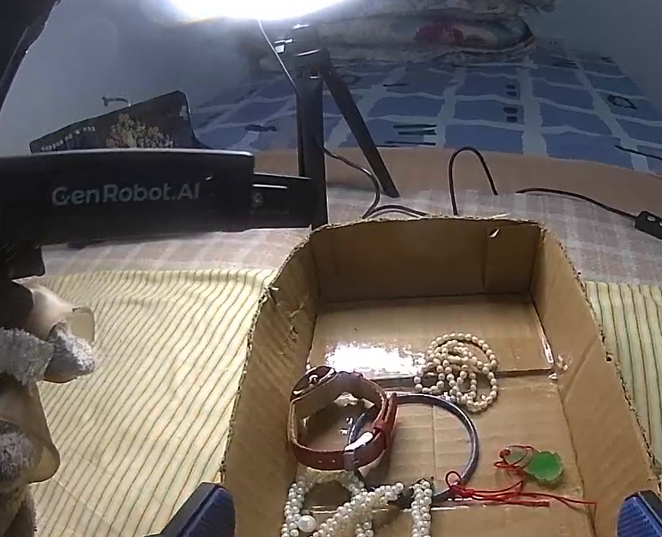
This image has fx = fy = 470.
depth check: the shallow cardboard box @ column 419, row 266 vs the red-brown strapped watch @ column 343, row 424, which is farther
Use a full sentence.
For the shallow cardboard box @ column 419, row 266 versus the red-brown strapped watch @ column 343, row 424, the deeper object is the shallow cardboard box.

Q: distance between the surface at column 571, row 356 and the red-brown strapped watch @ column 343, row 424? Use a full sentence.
The red-brown strapped watch @ column 343, row 424 lies at a distance from the surface at column 571, row 356 of about 5.4 inches.

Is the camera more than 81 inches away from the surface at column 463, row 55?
No.

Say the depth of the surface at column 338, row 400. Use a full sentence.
Along the camera's viewing axis, the surface at column 338, row 400 is 10.6 inches out.

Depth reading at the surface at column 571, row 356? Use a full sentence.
Relative to the camera, the surface at column 571, row 356 sits at a depth of 9.2 inches.

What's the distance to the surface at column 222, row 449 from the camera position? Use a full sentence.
The image puts the surface at column 222, row 449 at a depth of 10.2 inches.

